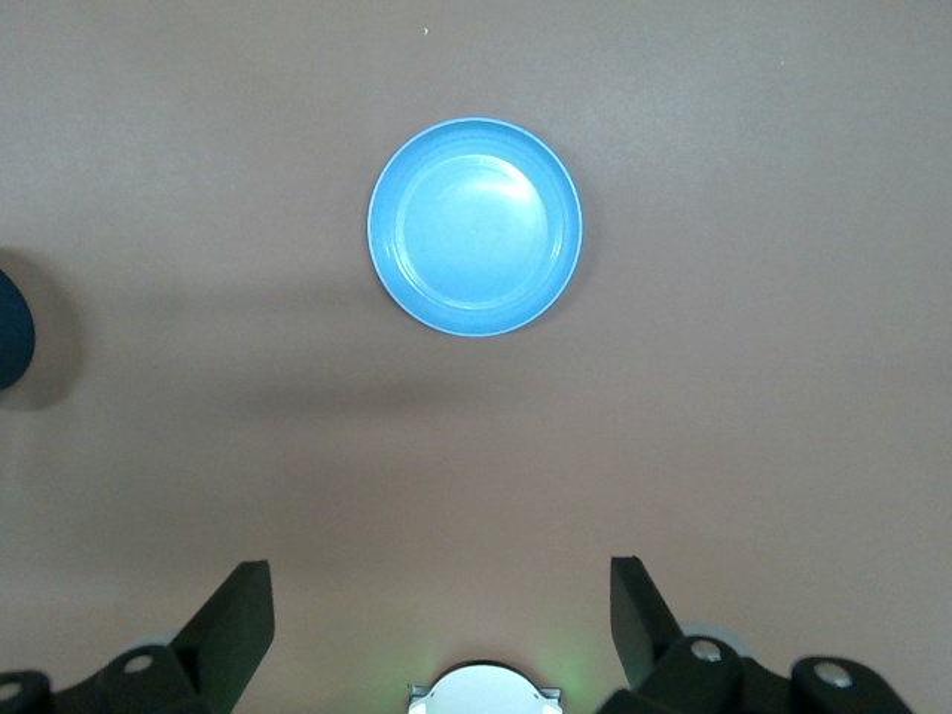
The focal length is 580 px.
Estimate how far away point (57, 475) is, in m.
0.64
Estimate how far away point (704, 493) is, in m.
0.61
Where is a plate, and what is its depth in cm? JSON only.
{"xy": [473, 219], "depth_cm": 54.3}
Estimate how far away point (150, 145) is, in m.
0.54
